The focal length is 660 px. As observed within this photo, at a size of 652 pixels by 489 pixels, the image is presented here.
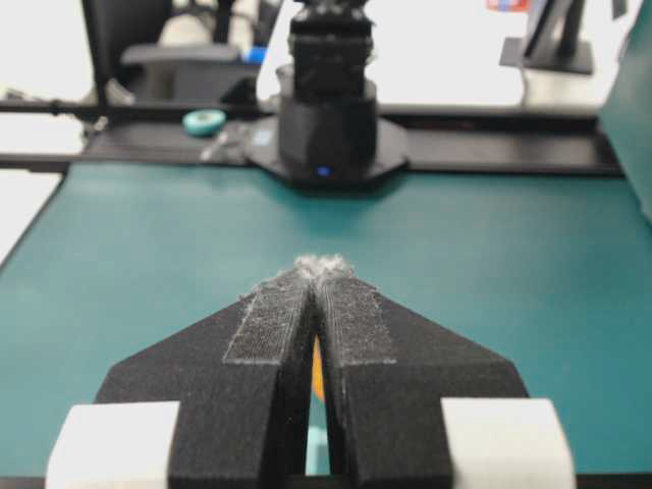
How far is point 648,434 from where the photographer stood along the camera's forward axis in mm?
471

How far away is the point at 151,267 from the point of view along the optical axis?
25.31 inches

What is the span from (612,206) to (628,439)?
1.155ft

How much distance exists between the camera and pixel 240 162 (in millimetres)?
812

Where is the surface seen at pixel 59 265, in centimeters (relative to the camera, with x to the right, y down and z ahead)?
(-25.7, 1.1, 64.8)

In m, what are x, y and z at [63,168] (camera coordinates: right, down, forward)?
(-0.331, -0.110, 0.849)

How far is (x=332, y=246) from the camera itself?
0.666m

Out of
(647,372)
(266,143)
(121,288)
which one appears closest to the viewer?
(647,372)

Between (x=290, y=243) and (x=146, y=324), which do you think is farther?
(x=290, y=243)

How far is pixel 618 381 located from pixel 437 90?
2.265ft

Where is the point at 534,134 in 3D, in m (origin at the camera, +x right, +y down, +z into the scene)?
(0.287, -0.161, 0.894)

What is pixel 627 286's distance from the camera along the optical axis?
621 millimetres

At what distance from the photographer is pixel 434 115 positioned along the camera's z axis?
35.82 inches

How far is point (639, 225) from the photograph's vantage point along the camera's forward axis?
710 millimetres

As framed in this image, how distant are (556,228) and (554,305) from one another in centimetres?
13.7

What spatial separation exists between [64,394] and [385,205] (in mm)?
386

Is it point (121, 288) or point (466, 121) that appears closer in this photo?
point (121, 288)

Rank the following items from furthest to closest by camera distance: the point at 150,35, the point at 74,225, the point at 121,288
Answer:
1. the point at 150,35
2. the point at 74,225
3. the point at 121,288

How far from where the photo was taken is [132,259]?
65.6cm

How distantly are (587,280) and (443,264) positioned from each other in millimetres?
135

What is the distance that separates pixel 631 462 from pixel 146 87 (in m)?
1.323

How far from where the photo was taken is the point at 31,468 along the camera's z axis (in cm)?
45.2

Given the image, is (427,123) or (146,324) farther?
(427,123)
